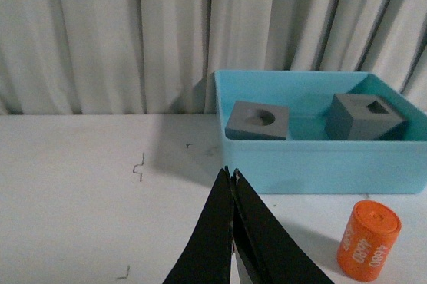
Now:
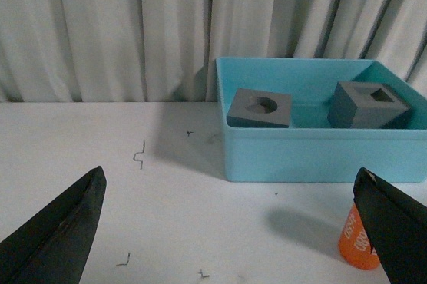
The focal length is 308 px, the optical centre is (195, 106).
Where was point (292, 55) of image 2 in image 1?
[289, 67]
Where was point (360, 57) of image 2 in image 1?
[356, 68]
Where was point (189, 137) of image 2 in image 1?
[188, 149]
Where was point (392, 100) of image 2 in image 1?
[387, 112]
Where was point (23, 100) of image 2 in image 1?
[23, 112]
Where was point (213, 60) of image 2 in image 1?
[212, 72]
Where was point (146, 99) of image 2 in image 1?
[145, 111]
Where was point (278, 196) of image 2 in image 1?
[277, 208]
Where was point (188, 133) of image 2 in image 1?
[187, 145]
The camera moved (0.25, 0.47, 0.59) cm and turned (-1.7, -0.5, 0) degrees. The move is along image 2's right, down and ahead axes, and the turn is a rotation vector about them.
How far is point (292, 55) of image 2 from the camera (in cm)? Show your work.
In image 1: (289, 67)
Lens distortion: small
With the camera's turn undone = (289, 67) rotated by (1.7, 0.5, 0) degrees = (292, 58)
Disparity in y = 58 − 55 = 3 px, too small to triangulate
Estimated depth ≈ 59.5 cm
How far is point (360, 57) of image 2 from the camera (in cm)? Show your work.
In image 1: (356, 68)
Lens distortion: small
With the camera's turn undone = (356, 68) rotated by (1.7, 0.5, 0) degrees = (360, 58)
Disparity in y = 58 − 57 = 1 px, too small to triangulate
Estimated depth ≈ 59.3 cm
